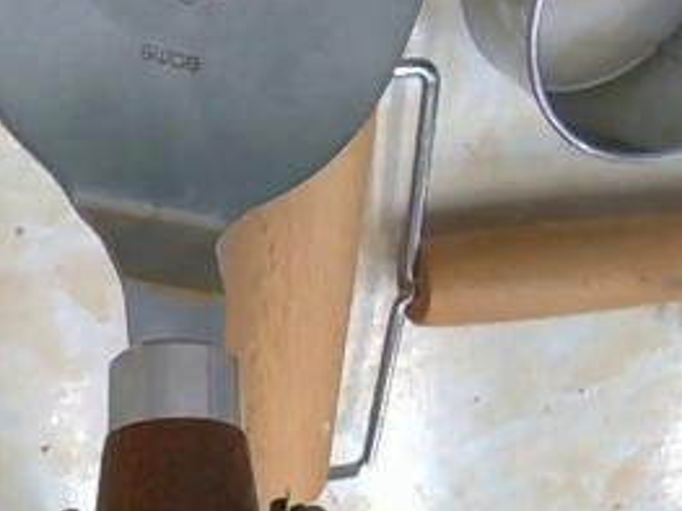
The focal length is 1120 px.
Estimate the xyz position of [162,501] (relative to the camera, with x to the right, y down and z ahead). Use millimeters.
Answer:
(-20, 28, 122)

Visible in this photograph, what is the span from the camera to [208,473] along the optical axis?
0.410 ft

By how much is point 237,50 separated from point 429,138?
0.133 m

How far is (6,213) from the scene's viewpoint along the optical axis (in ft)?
0.790

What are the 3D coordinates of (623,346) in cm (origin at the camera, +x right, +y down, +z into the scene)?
(8.0, 2.7, 33.5)

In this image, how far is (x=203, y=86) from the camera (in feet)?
0.450

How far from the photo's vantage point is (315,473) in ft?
0.911

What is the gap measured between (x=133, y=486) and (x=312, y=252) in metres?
0.121

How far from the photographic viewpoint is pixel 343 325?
10.22 inches

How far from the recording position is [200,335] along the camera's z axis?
5.38 inches

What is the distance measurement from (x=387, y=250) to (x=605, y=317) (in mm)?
78

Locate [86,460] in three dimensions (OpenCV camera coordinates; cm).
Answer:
(-6.7, 5.3, 28.5)

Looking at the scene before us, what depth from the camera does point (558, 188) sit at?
29.3 cm

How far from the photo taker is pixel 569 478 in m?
0.359

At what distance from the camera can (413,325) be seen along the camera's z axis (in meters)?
0.302
